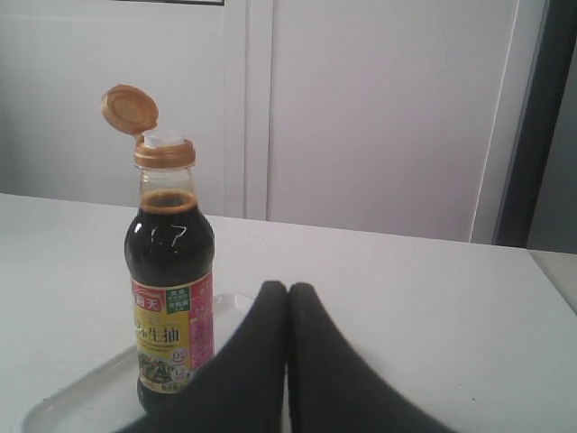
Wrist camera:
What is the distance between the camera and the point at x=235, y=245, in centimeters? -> It's about 69.9cm away.
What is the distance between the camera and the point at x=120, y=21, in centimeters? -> It's about 115.1cm away.
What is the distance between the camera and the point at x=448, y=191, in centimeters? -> It's about 114.9cm away.
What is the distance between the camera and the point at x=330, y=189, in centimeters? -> It's about 120.4cm away.
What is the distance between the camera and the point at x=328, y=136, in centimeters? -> It's about 115.7cm away.
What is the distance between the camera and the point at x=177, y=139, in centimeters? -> It's about 31.2cm away.
